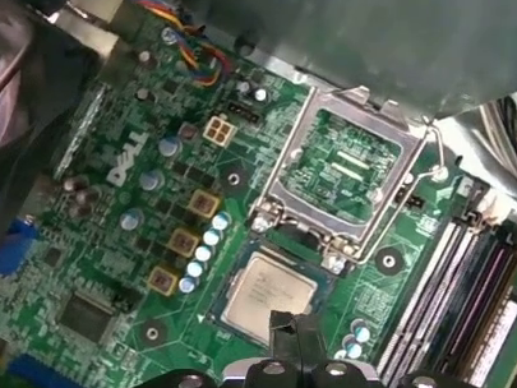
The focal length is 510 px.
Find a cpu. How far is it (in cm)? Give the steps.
Position in the image: (268, 296)
Edges: (248, 335), (290, 261)
Apparent size = √((290 − 248)² + (335 − 261)²) = 85 px
True size ≈ 3.6 cm
Depth = focal length × true size / apparent size = 510 × 3.6 / 85 = 21.6 cm
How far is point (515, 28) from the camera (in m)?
0.10
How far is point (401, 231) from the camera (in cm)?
21.7
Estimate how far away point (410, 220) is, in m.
0.22
